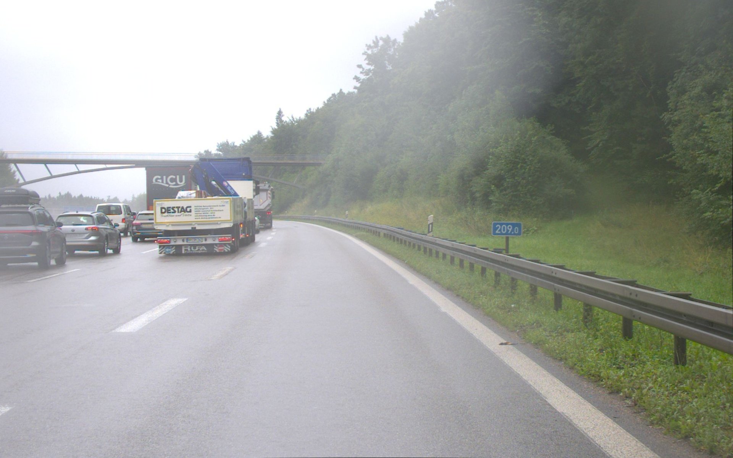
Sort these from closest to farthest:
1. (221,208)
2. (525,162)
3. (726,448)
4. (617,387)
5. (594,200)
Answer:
1. (726,448)
2. (617,387)
3. (221,208)
4. (525,162)
5. (594,200)

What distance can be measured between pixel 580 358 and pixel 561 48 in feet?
224

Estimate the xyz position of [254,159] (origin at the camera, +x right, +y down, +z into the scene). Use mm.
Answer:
(-4943, -2897, 59068)

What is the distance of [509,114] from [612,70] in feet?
29.2

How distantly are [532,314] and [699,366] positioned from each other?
5.74 meters

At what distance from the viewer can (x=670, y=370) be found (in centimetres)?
1112

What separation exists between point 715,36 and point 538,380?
116 ft

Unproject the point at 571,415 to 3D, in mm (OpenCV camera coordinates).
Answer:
(1531, 1398, 9649)

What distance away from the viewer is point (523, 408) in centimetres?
980

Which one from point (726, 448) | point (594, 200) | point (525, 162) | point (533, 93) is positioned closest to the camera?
point (726, 448)

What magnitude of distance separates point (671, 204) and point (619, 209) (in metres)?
3.35

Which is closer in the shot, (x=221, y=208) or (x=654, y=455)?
(x=654, y=455)

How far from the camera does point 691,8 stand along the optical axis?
49.0 m

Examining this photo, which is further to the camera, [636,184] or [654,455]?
[636,184]

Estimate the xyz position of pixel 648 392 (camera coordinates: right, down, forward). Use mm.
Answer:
(2162, 1269, 9950)

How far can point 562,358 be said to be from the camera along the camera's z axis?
12950mm

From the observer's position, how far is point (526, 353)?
1351cm

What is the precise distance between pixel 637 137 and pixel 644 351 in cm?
4841

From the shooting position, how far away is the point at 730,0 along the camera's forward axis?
1580 inches

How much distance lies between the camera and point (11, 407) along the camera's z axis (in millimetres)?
10126

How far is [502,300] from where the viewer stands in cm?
1924

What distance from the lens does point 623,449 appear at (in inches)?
325

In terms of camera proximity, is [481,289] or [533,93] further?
[533,93]
